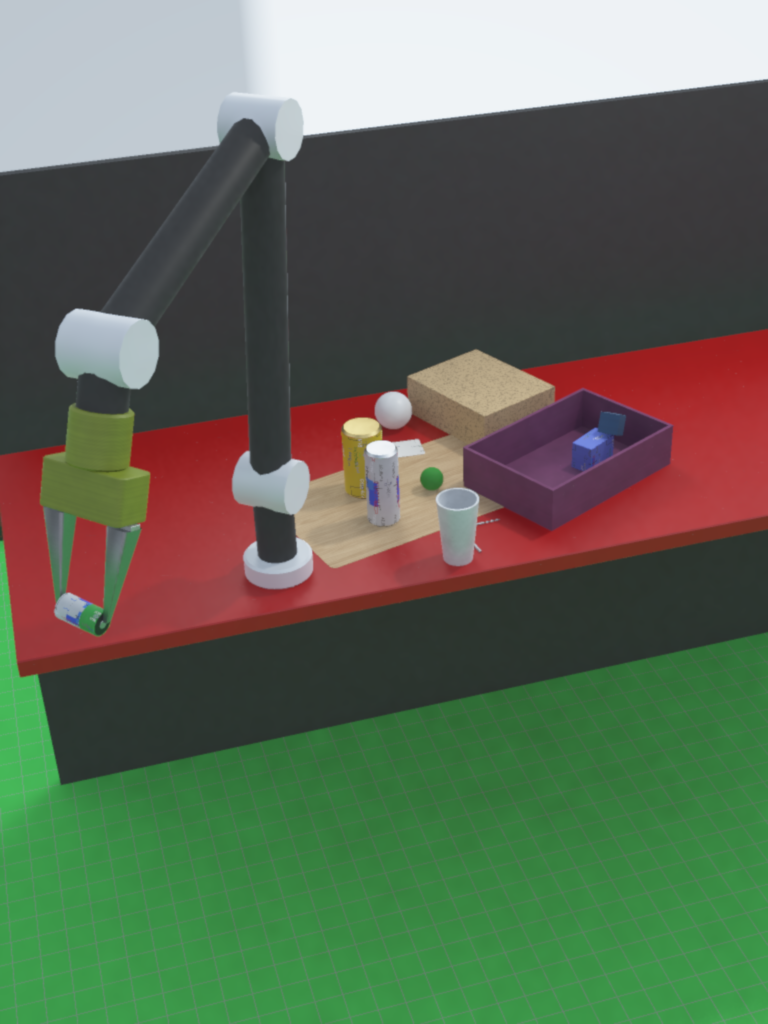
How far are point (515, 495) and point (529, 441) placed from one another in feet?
0.636

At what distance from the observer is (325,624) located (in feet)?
10.158

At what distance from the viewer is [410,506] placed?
233.1 centimetres

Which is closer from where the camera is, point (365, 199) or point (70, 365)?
point (70, 365)

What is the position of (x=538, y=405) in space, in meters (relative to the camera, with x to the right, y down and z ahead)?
(0.275, -0.189, 2.512)

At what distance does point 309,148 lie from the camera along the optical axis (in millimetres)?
2548

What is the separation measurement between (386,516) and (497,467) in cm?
19.9

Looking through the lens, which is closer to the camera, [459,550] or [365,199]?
[459,550]

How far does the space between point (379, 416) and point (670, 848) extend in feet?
3.616

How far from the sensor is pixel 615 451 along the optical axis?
8.057 ft

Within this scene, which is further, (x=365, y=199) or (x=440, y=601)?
(x=440, y=601)

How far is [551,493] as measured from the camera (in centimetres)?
221.8

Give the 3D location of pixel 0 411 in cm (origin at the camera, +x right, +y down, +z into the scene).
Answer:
(-71.5, -18.7, 263.5)

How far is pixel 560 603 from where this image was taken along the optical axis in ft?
10.680

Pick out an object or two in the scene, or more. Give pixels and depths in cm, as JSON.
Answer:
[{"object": "can", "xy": [382, 483], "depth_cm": 223.3}, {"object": "ball", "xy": [393, 410], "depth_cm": 251.8}]

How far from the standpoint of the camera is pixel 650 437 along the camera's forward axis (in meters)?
2.346

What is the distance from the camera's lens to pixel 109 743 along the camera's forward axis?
3094 millimetres

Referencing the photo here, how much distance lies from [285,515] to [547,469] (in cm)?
53.2
